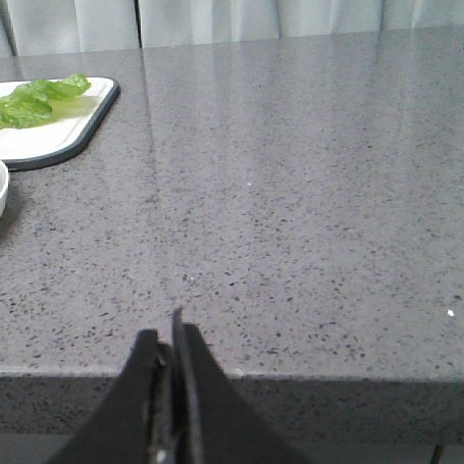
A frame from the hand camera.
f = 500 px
Prompt: how far sideways is the lettuce from the tool tip
(Unit: cm)
Response: It's 11.7cm to the left.

